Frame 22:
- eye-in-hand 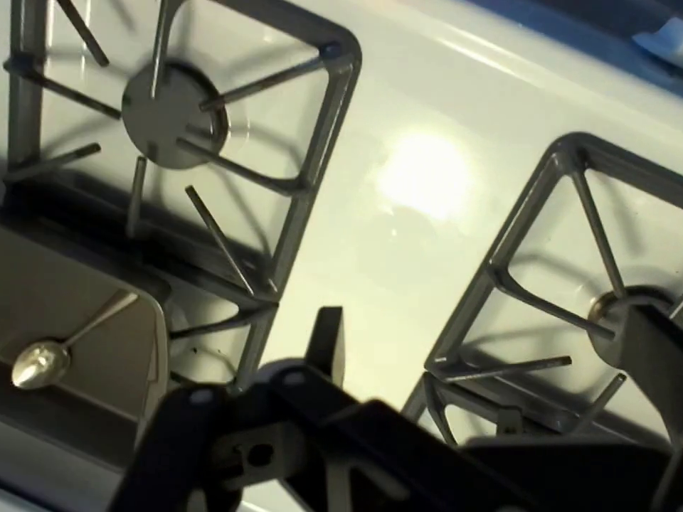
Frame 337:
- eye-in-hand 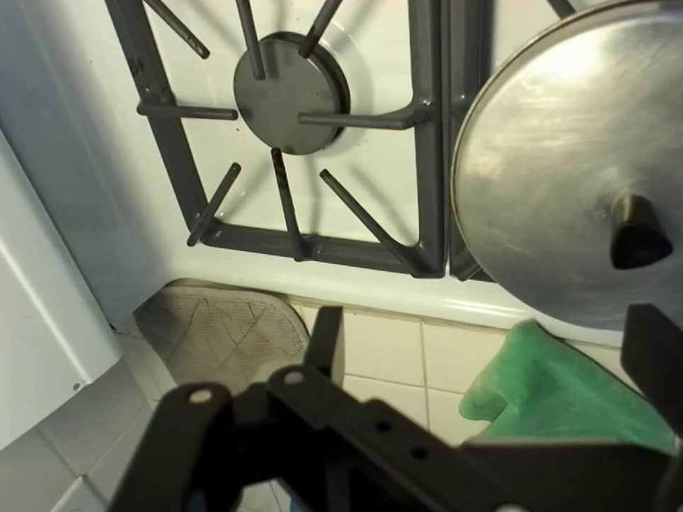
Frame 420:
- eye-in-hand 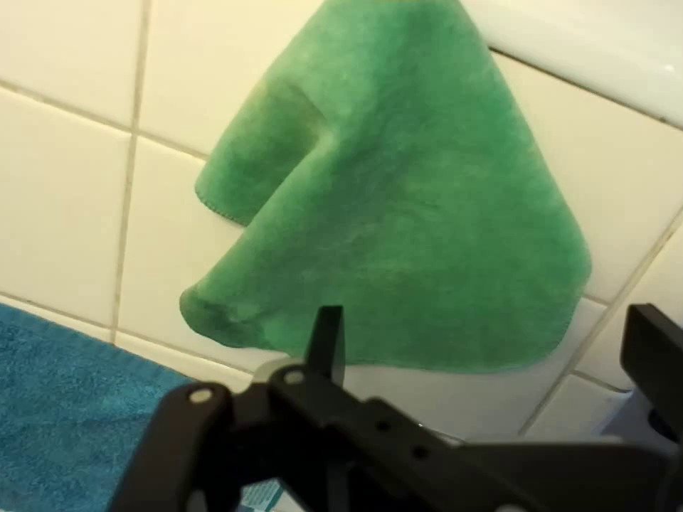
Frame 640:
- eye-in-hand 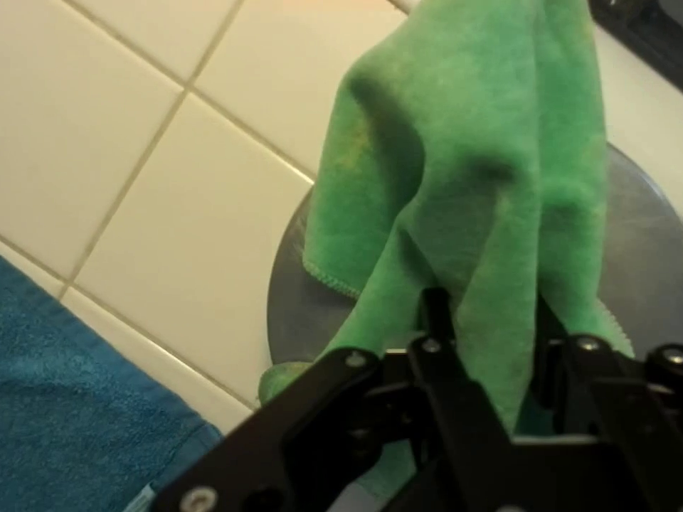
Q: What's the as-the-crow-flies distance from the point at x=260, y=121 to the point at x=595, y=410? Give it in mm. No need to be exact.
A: 193 mm
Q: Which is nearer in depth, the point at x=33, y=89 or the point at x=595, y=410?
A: the point at x=595, y=410
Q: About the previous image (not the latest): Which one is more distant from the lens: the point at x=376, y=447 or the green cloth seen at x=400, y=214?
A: the green cloth seen at x=400, y=214
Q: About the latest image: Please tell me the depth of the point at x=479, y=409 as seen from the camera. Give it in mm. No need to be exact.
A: 93 mm
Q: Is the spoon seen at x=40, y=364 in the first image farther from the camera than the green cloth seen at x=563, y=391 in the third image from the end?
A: yes
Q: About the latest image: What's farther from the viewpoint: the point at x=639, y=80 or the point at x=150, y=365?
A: the point at x=150, y=365
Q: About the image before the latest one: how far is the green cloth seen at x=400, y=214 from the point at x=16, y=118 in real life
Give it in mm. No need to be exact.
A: 170 mm
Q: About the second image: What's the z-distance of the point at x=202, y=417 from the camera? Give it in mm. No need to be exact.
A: 103 mm
